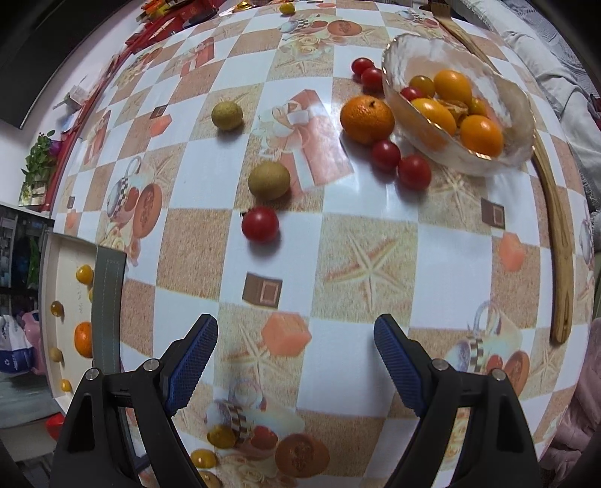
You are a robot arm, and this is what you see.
(1) What is the distance between the camera and the red tomato at (260, 224)? Tell me briefly.
Solution: Its depth is about 0.135 meters.
(2) If you measured from the camera, would the surface at (322, 213) or the surface at (299, 59) be closer? Tell me briefly.
Solution: It's the surface at (322, 213).
(3) Find out if the surface at (420, 97) is farther than 0.06 meters from the camera
(yes/no)
Solution: Yes.
